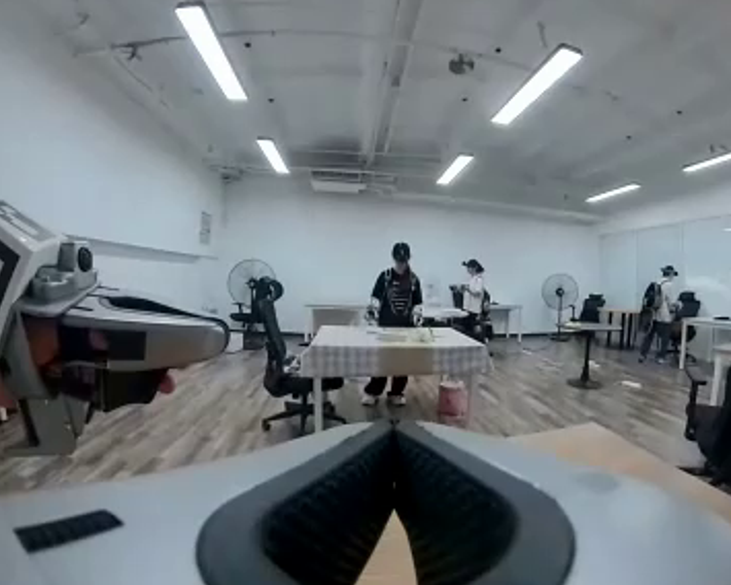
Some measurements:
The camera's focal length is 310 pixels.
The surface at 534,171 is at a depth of 6.01m.
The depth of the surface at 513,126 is 4.38m.
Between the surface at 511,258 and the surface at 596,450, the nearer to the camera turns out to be the surface at 596,450.
